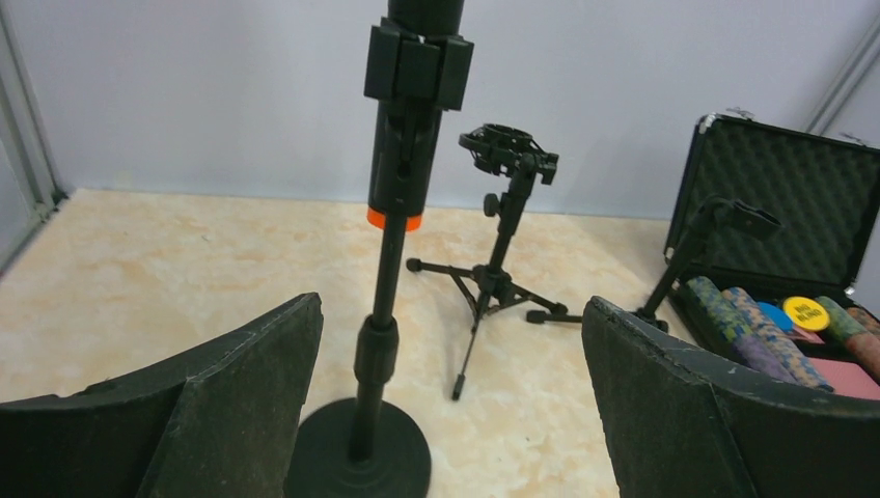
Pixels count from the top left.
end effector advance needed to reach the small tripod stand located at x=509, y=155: 25.5 centimeters
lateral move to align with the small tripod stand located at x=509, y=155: 5.7 centimeters to the right
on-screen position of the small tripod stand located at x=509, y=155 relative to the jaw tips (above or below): above
